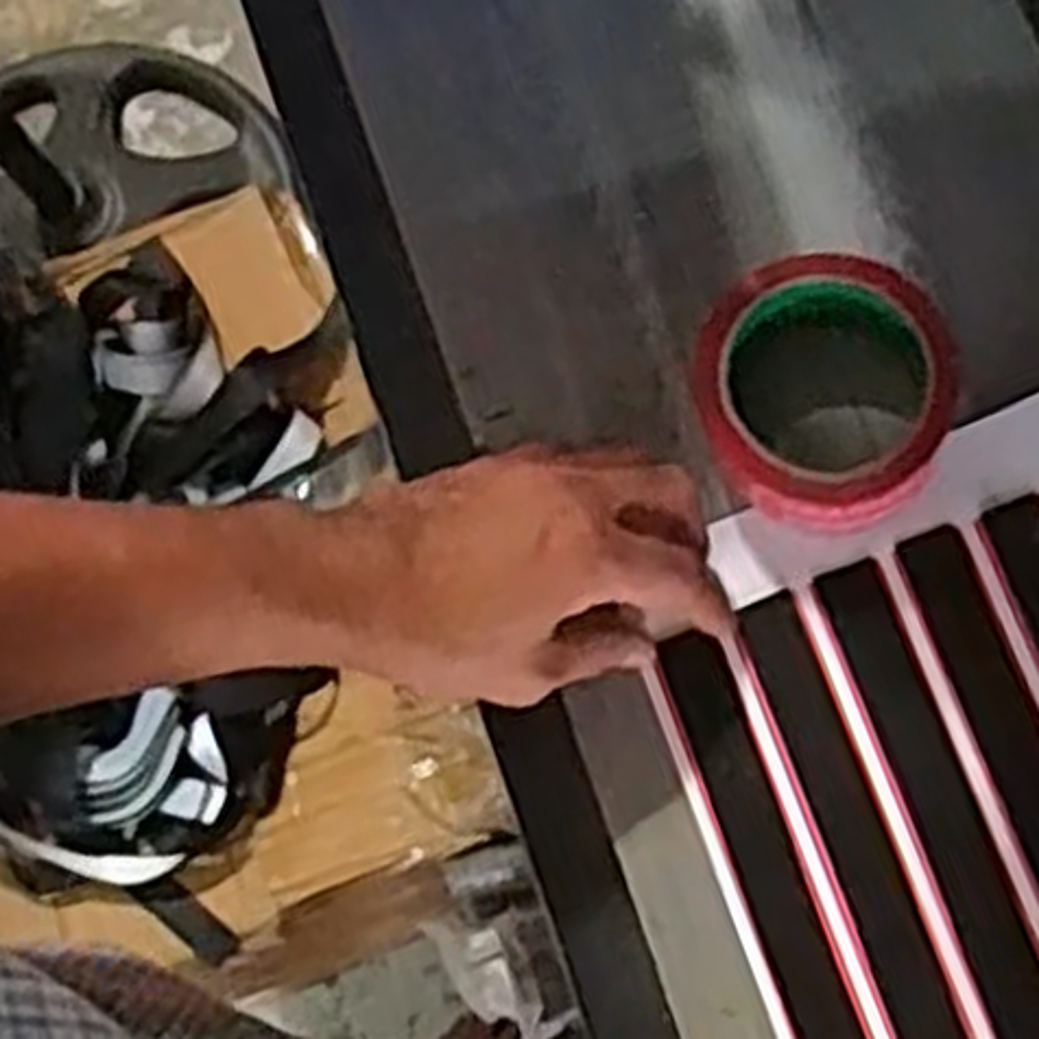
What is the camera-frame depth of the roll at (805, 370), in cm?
61.4
